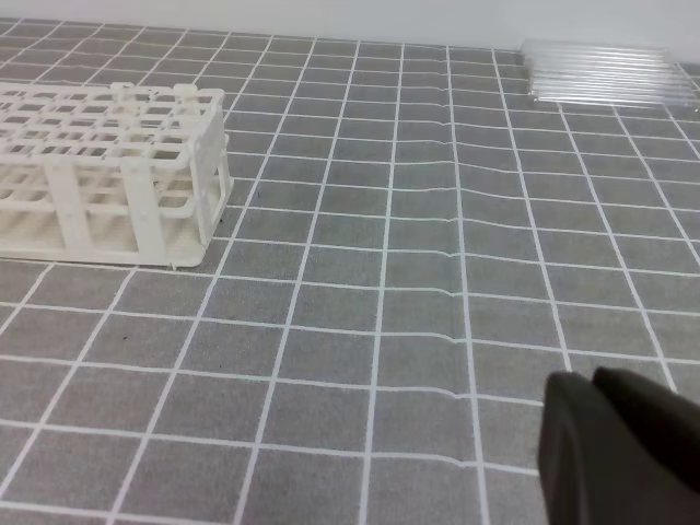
Which is the more distant of the spot at (x=657, y=272) and the spot at (x=57, y=490)? Tell me briefly.
Answer: My answer is the spot at (x=657, y=272).
What depth would a depth sensor at the camera report for the spot at (x=539, y=331)? Tell me briefly.
Answer: Estimated at 34.1 cm.
Estimate depth: the spot at (x=23, y=406). Tell me briefly.
Answer: That's 29.4 cm.
The spot at (x=207, y=164) is how far from the camera? Tell me briefly.
Answer: Its depth is about 38.1 cm.
Is the spot at (x=633, y=295) further away from the camera than the spot at (x=511, y=127)? (yes/no)
Answer: no
How far is the spot at (x=539, y=331) to the spot at (x=23, y=406)? Tell me briefly.
Answer: roughly 24.7 cm
